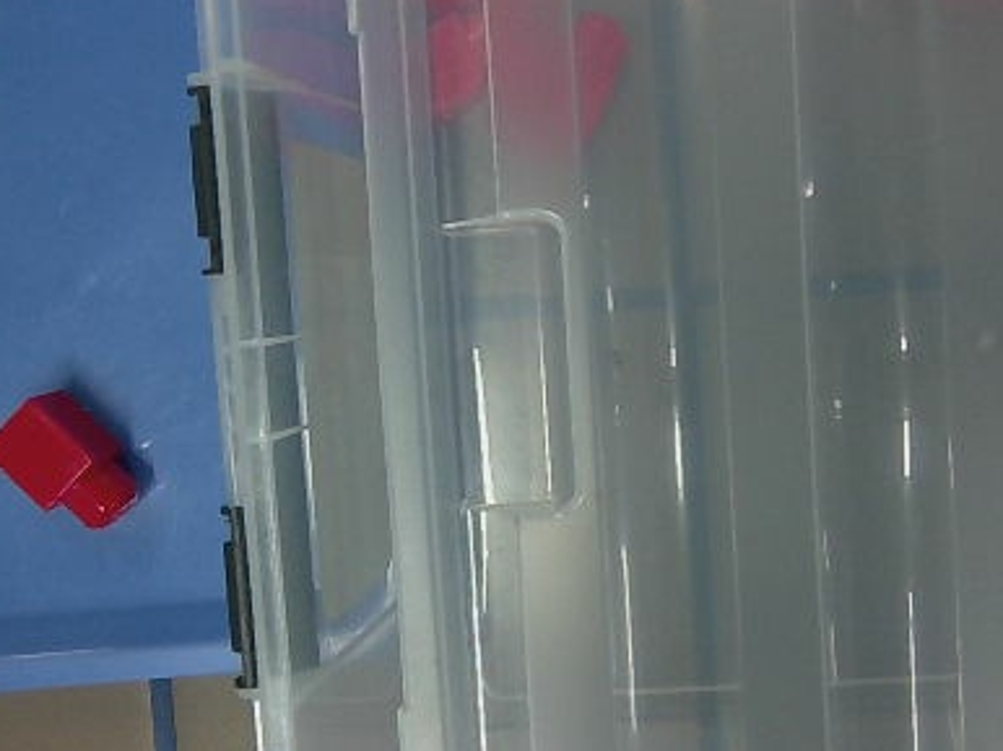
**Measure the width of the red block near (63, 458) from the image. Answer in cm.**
roughly 5.9 centimeters

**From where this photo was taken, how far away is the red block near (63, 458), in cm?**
roughly 48.5 centimeters

